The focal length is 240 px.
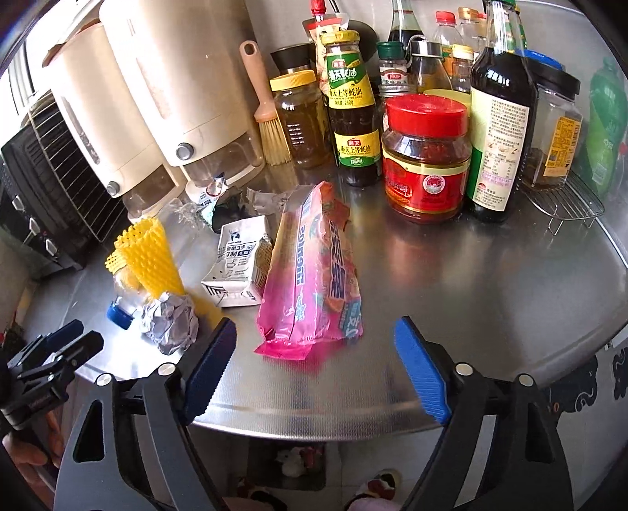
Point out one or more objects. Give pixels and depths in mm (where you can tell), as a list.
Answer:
- pink wrapper (309, 275): 179 mm
- wire rack (568, 204)
- paper ball (169, 322): 158 mm
- brush (267, 110): 304 mm

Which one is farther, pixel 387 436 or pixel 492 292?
pixel 492 292

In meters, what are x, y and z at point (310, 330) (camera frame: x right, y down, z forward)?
(-0.002, 0.049, 0.157)

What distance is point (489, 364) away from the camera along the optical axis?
0.410 ft

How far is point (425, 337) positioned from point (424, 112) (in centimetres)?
16.2

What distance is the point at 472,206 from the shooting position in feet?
0.679

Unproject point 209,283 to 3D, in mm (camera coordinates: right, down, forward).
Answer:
(-85, 21, 183)

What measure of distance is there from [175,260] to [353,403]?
25.9cm

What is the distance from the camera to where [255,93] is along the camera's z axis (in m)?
0.310

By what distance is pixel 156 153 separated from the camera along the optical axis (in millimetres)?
325

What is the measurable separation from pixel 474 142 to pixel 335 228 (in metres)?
0.154

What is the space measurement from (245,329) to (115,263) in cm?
23.8

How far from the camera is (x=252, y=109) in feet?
1.037

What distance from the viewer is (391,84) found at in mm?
196

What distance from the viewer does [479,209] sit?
200 mm

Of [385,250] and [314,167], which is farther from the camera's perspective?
[314,167]

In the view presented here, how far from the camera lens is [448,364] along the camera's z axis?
7.2 cm

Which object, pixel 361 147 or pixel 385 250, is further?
pixel 361 147
